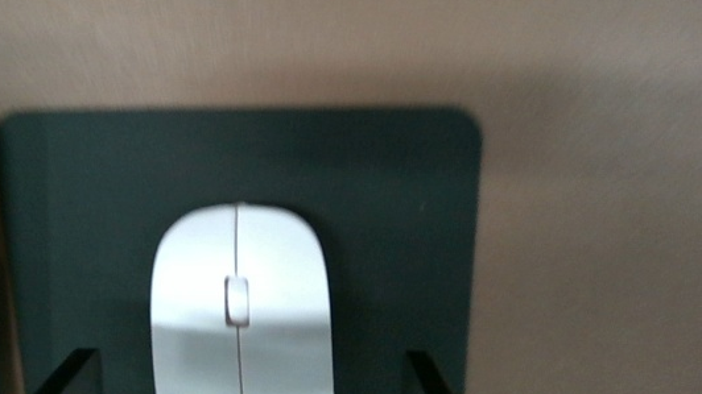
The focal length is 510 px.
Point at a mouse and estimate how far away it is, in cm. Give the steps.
Position in the image: (240, 289)
Edge pixels: (152, 355), (331, 347)
Span in the image = √((331 − 152)² + (355 − 347)²) = 179 px
Real span ≈ 5.8 cm
Distance = focal length × real span ÷ span in the image = 510 × 5.8 ÷ 179 = 16.5 cm
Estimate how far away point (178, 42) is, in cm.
16.2
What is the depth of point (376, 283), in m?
0.17
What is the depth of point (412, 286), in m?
0.17
